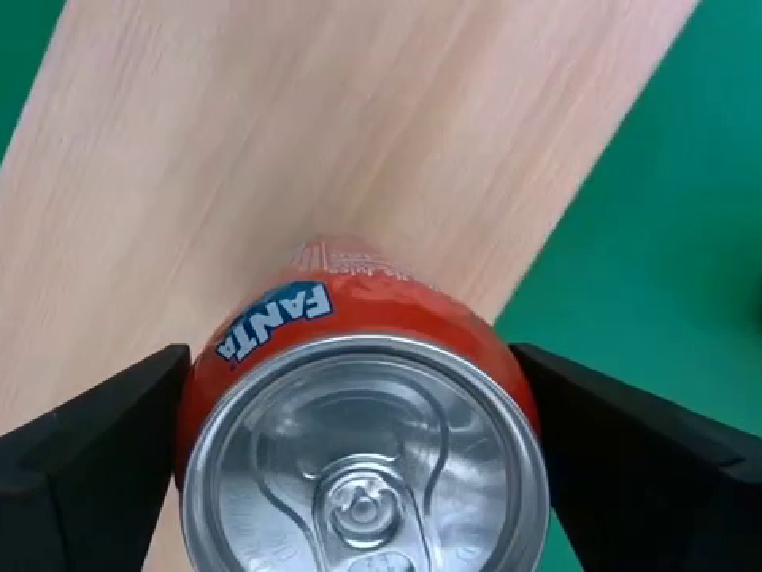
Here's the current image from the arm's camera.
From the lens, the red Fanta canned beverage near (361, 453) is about 3.0 inches away.
